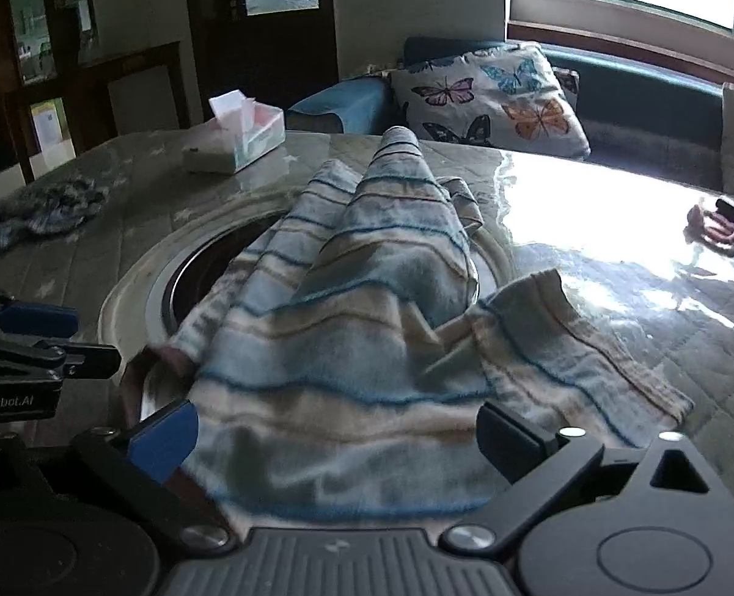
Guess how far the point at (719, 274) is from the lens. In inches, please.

About 13.3 inches.

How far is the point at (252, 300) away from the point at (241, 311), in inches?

Best guess: 0.5 inches.

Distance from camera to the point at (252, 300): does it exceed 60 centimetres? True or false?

false

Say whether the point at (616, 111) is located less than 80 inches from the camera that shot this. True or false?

true

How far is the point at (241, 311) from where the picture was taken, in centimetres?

The depth is 28.7 centimetres.

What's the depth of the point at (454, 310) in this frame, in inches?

The camera is 11.3 inches from the point at (454, 310).

